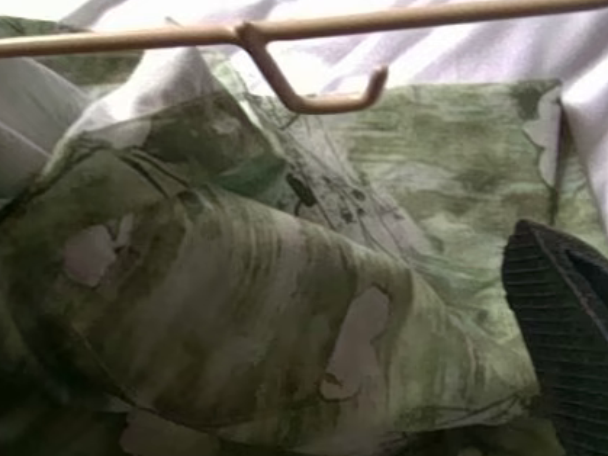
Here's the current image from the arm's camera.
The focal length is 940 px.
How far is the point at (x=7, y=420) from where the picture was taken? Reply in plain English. In camera coordinates, the point at (x=7, y=420) has a depth of 41.5cm.
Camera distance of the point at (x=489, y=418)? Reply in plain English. The z-distance from the camera to the point at (x=489, y=418) is 36.6cm.
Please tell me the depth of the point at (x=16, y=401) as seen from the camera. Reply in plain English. The point at (x=16, y=401) appears at a camera distance of 41.3cm.
